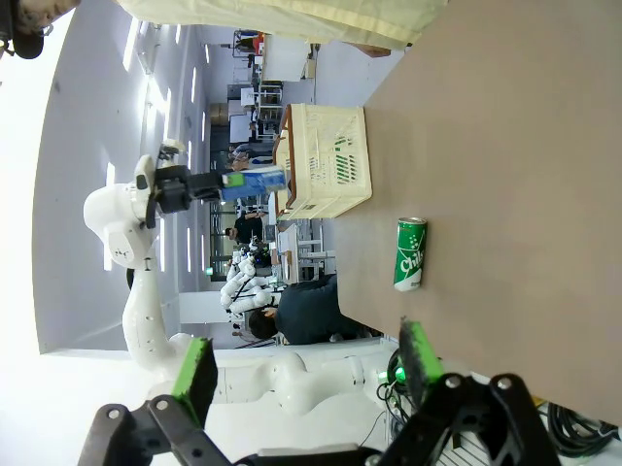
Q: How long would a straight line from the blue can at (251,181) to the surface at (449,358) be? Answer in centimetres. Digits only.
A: 49.0
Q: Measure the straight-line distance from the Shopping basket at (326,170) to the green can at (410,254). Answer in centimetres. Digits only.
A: 33.9
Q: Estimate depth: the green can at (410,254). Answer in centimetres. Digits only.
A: 61.7
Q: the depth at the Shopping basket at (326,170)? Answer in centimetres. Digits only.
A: 85.1
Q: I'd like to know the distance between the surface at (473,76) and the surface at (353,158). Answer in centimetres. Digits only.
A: 45.0
